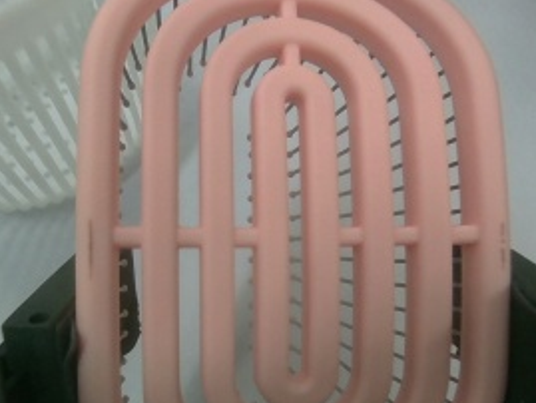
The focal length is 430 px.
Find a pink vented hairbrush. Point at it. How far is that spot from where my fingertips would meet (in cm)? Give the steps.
Where the fingertips would meet: pixel (286, 260), depth ≈ 11.2 cm
Pink vented hairbrush: pixel (319, 284), depth ≈ 6.6 cm
Ahead = object depth − fingertip depth = 6.6 − 11.2 = -4.6 cm
Right of the fingertips ≈ 0.1 cm
Down from the fingertips ≈ 0.1 cm
Total distance = √(ahead² + right² + down²) = √((-4.6)² + 0.1² + 0.1²) = 4.6 cm
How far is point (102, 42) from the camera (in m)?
0.067
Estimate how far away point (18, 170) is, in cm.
16.0
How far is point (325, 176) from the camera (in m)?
0.068
